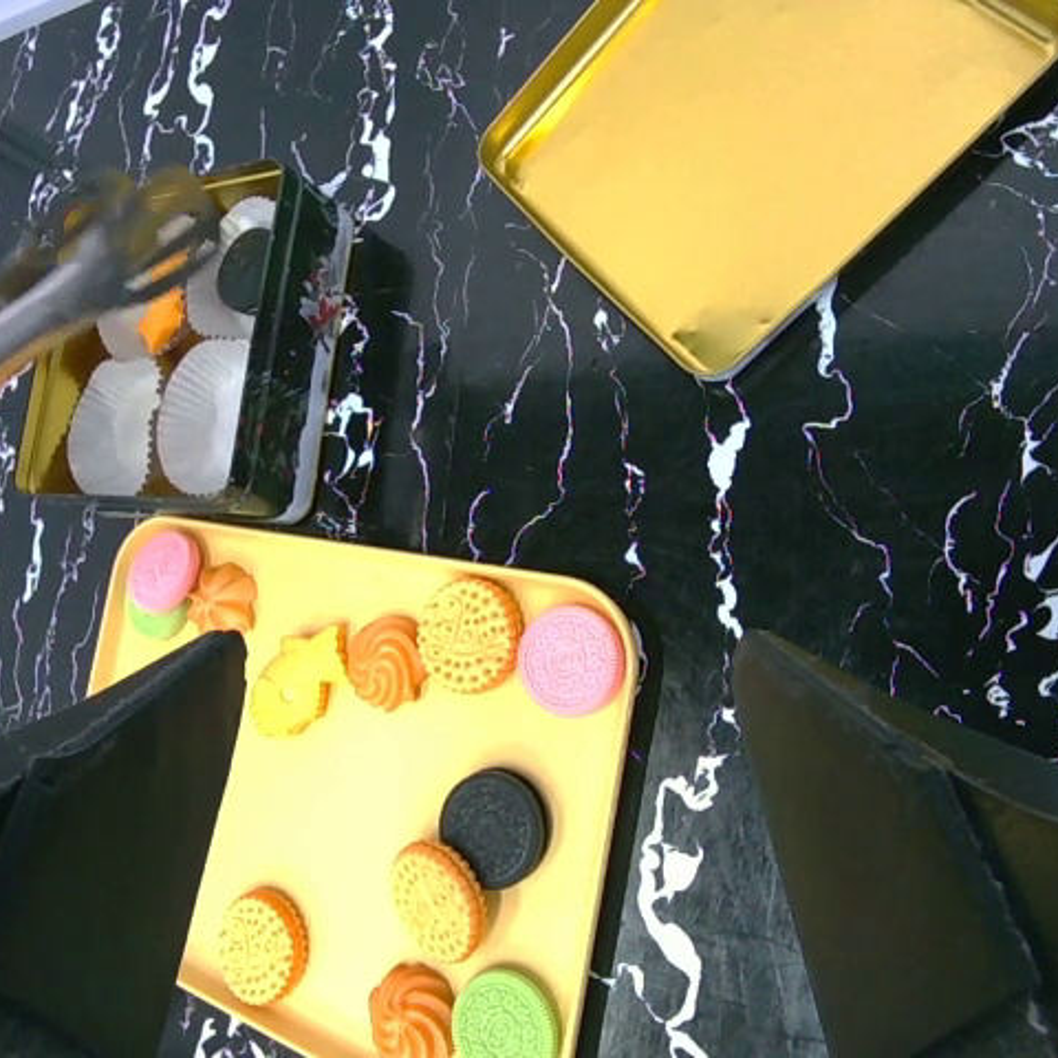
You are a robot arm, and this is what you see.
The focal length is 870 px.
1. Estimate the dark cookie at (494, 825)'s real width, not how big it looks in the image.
Just about 44 millimetres.
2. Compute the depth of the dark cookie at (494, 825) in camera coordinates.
It's about 340 millimetres away.
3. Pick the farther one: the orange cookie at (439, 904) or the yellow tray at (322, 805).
My answer is the yellow tray.
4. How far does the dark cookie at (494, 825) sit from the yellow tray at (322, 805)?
They're about 98 millimetres apart.
